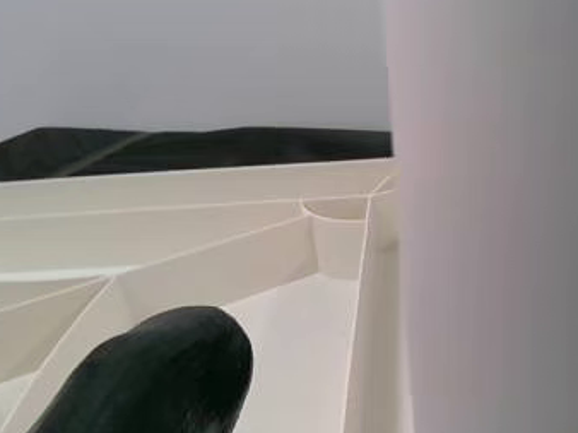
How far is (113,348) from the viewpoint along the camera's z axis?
0.08 m

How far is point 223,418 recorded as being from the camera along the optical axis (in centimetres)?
8.2

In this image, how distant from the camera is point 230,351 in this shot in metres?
0.09

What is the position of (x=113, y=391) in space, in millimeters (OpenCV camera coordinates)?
(-18, 18, 72)

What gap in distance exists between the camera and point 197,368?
0.08 metres

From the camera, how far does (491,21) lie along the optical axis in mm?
40

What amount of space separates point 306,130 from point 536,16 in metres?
0.45

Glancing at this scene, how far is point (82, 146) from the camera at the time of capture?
584 mm

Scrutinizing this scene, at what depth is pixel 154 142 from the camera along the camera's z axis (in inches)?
21.66

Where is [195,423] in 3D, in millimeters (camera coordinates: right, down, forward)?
(-10, 23, 77)

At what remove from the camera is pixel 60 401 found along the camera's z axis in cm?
7.4

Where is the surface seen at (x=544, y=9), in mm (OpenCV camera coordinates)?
(15, -12, 38)

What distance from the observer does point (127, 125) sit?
0.56 meters
